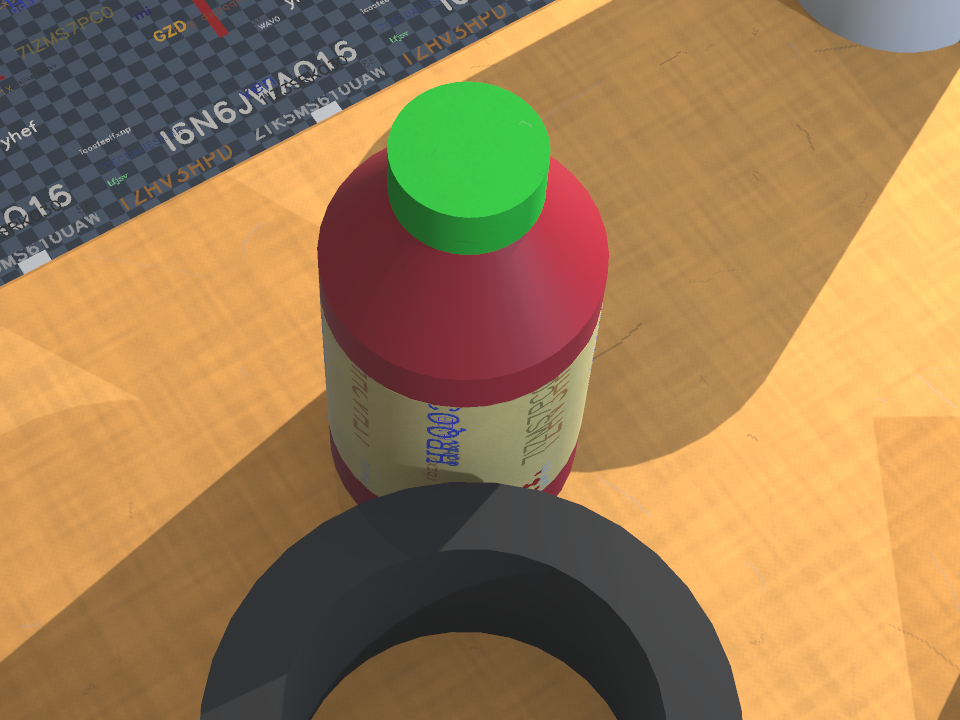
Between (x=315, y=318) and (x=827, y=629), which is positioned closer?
(x=827, y=629)

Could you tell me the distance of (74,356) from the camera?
48.3 centimetres

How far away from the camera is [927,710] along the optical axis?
0.45m

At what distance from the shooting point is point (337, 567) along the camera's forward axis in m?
0.41

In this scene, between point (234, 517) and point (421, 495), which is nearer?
point (421, 495)

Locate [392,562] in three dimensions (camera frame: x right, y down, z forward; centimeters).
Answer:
(-1.8, 4.1, 40.9)

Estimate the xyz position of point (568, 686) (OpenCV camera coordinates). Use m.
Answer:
(0.020, 0.072, 0.448)

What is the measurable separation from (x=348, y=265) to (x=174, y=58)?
1.16m

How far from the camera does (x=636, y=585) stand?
1.341 feet

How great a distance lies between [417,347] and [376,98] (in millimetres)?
148

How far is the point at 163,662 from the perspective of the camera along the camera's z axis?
0.45m

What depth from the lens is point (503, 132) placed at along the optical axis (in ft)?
1.23

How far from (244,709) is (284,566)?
3.1 centimetres

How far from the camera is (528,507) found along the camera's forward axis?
416 mm

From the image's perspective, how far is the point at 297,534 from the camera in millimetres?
463

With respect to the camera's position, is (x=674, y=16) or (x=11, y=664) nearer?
(x=11, y=664)

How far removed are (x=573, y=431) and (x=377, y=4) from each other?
1.14 metres
